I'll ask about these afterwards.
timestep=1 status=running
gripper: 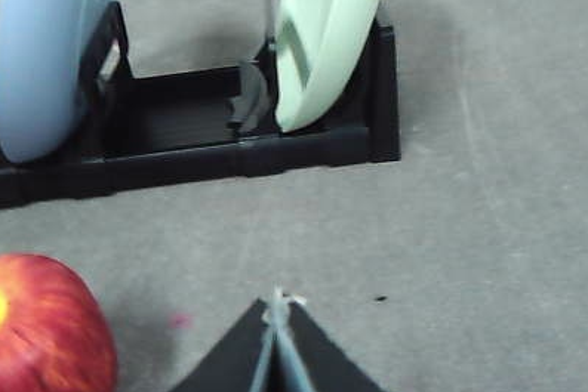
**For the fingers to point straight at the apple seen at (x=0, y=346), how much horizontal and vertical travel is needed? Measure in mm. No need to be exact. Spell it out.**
Left: ninety millimetres, then down: fifty-three millimetres.

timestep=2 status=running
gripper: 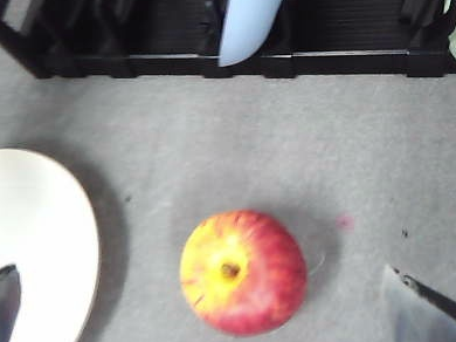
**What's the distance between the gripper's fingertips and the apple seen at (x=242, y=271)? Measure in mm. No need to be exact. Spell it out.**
One hundred fifty-nine millimetres.

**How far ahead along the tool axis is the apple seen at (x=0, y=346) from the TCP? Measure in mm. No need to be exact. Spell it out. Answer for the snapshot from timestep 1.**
Sixty-five millimetres.

